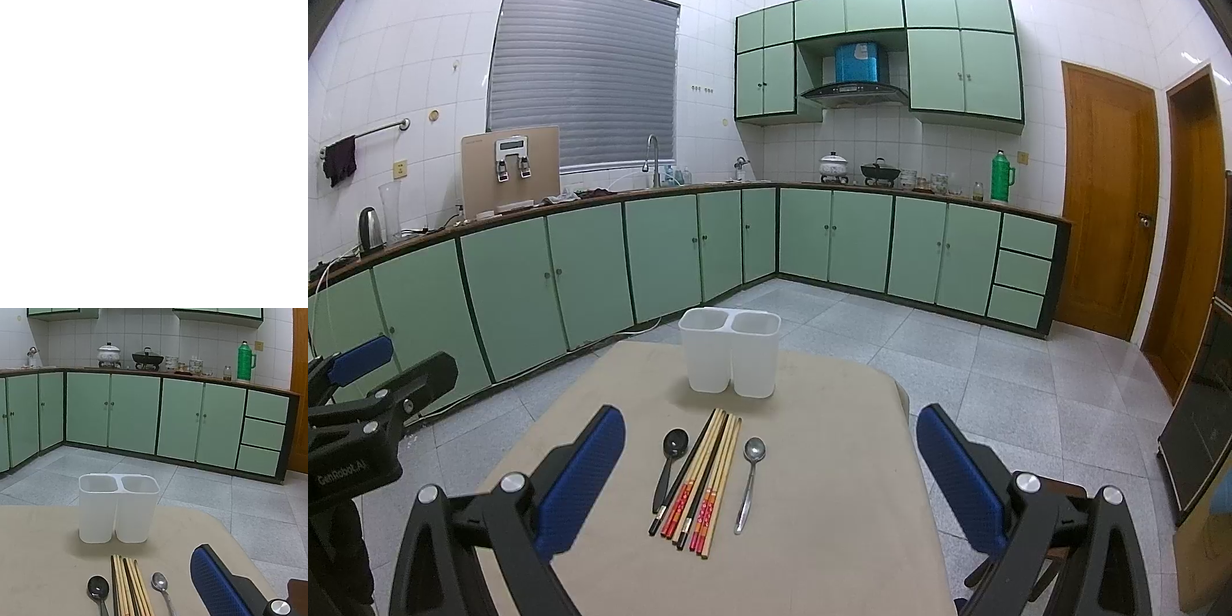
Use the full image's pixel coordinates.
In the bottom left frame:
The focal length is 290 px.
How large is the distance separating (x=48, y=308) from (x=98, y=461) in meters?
1.66

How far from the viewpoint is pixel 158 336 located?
109.10 inches

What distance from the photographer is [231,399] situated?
2.31 meters

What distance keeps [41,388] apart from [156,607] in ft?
7.34

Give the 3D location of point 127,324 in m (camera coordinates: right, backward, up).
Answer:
(-0.214, -2.801, 1.448)

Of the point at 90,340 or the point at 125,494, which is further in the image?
the point at 90,340

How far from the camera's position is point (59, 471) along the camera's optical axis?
2.18 metres

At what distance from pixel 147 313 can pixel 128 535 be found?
2.73 metres

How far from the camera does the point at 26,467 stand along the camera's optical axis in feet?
7.08

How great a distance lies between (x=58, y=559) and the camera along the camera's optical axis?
48.8 cm

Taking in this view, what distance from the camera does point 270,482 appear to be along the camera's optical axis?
2439 mm

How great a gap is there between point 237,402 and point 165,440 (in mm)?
730

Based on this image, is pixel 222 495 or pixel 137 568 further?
pixel 222 495

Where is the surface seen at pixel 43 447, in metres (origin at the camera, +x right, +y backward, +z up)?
(-0.978, -2.419, 0.136)

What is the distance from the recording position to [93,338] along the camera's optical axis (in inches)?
114.83

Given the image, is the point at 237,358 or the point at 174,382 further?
the point at 237,358

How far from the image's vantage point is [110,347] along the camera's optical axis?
2631mm
